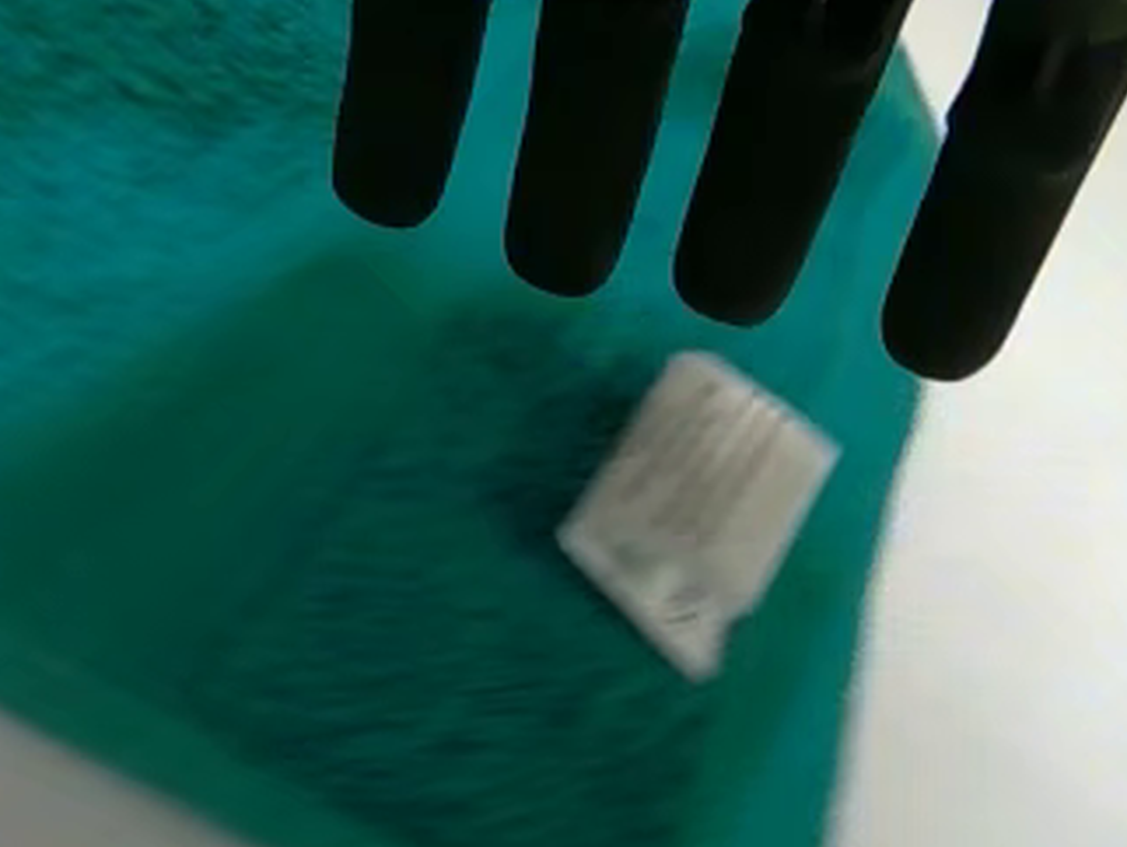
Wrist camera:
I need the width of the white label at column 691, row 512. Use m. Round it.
0.02 m

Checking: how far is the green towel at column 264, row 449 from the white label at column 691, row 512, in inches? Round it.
2 in

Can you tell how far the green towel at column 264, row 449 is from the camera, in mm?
161 mm

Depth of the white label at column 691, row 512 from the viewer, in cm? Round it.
17 cm

